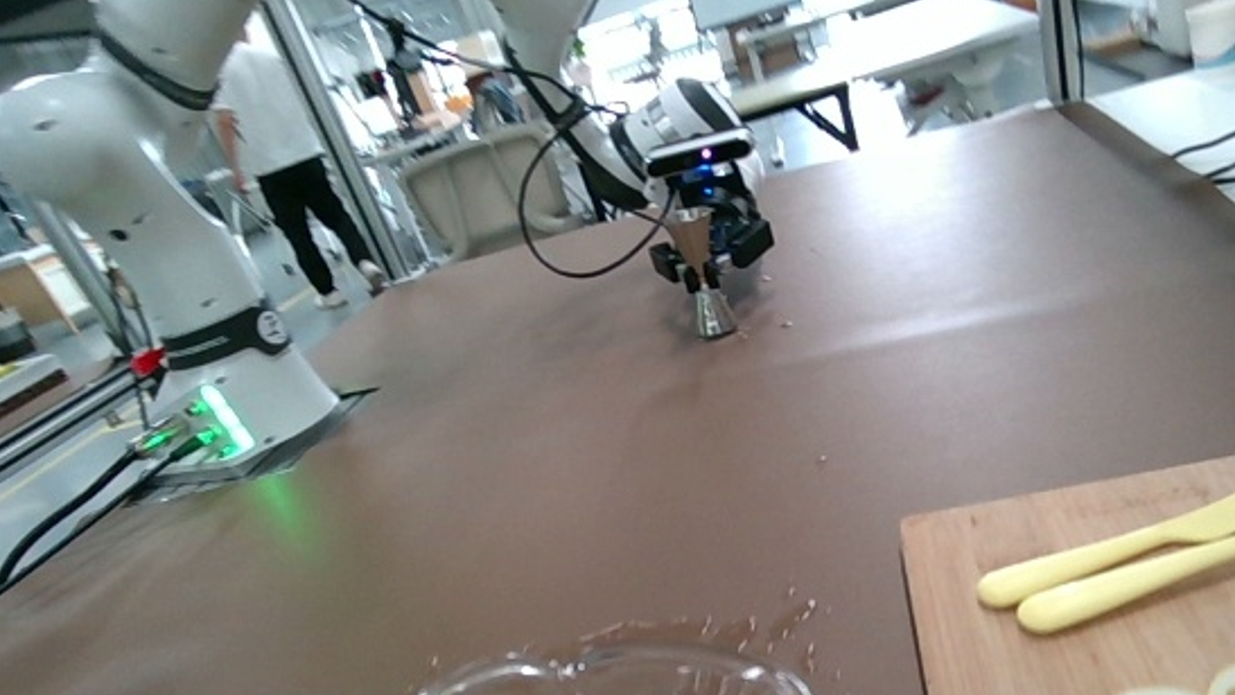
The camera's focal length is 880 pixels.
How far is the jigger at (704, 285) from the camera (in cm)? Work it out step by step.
Actual size: about 12.7 cm
Edges: (686, 208), (716, 337)
Size in the image = sqrt((716 - 686)^2 + (337 - 208)^2) = 132 px
Depth = focal length * actual size / size in the image = 880 * 12.7 / 132 = 84.7 cm
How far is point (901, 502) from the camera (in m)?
0.526
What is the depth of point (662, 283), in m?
1.083
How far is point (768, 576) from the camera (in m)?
0.501
